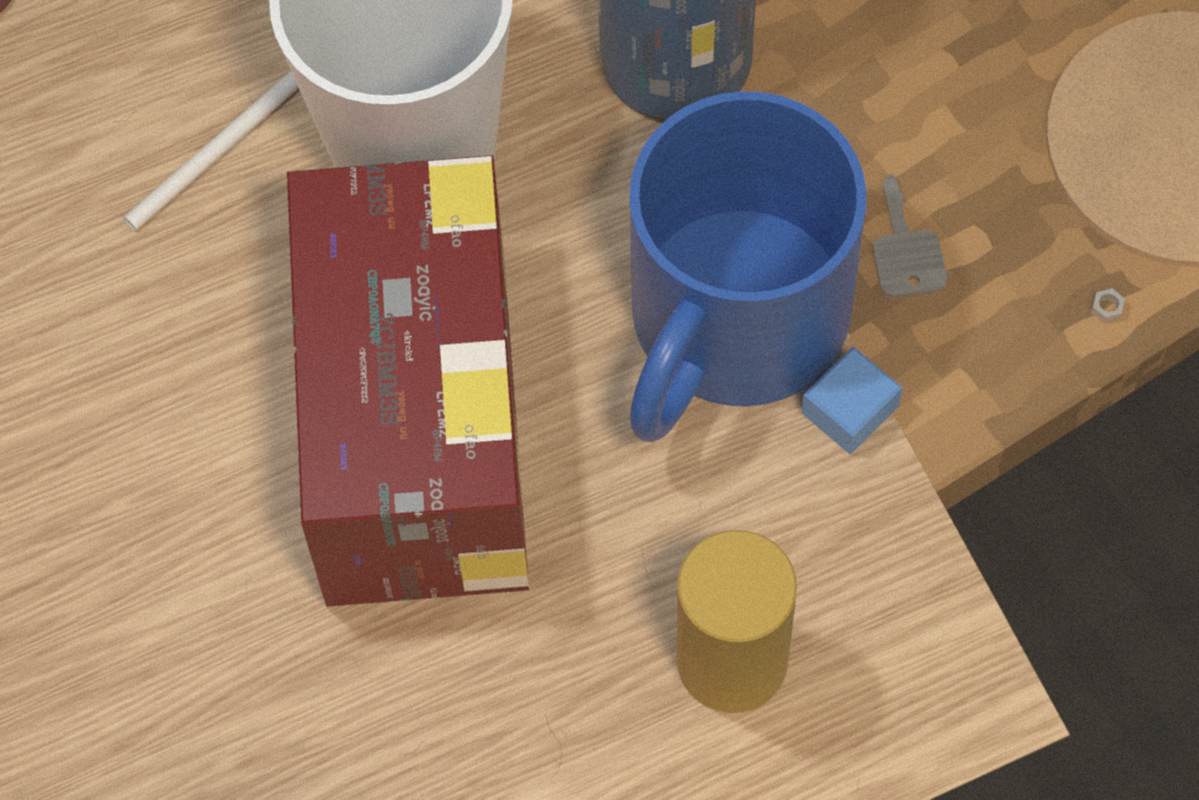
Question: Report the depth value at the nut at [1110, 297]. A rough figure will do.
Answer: Roughly 99 centimetres.

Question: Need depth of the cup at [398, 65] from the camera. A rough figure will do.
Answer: The cup at [398, 65] sits about 101 centimetres away.

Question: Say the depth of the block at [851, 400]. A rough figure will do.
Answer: The camera is 96 centimetres from the block at [851, 400].

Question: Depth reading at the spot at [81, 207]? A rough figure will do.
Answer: Estimated at 102 centimetres.

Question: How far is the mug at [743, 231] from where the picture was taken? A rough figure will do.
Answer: 100 centimetres.

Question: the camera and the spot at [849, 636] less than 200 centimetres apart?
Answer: yes

